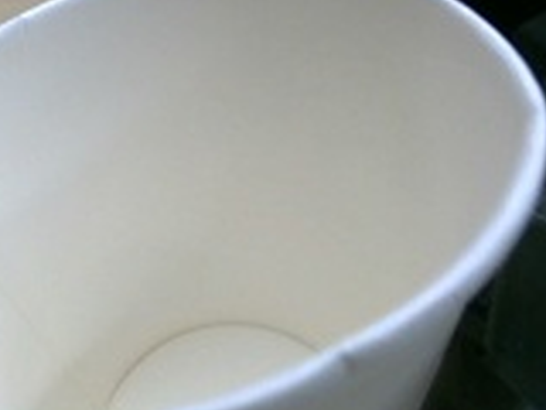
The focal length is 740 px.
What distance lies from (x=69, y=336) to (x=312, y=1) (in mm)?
69

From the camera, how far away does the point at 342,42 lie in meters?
0.097

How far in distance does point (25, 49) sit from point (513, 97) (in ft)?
0.220

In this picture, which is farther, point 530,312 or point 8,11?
point 8,11

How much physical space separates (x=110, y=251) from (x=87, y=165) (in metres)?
0.017

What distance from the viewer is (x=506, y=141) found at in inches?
3.13

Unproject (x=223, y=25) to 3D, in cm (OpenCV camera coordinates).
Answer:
(-0.7, -2.5, 10.5)

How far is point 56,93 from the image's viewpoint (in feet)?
0.368

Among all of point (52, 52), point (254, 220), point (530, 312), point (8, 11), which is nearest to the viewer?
point (530, 312)

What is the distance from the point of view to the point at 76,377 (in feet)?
0.419

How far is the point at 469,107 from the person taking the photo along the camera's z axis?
8.5 centimetres

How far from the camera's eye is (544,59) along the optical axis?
159 millimetres

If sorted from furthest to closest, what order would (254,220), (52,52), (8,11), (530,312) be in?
(8,11) → (254,220) → (52,52) → (530,312)

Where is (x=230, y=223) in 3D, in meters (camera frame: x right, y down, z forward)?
(-0.008, 0.003, 0.131)

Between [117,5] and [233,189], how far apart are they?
38 millimetres

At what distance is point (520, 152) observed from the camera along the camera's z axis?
0.076 metres

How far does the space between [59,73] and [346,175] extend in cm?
4.6

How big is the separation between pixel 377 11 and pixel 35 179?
0.058 m

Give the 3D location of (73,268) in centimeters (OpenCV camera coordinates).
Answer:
(-3.4, 1.1, 12.4)

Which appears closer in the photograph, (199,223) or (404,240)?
(404,240)

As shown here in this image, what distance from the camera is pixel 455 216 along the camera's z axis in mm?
90

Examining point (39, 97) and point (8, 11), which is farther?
point (8, 11)

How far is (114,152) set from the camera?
121 mm
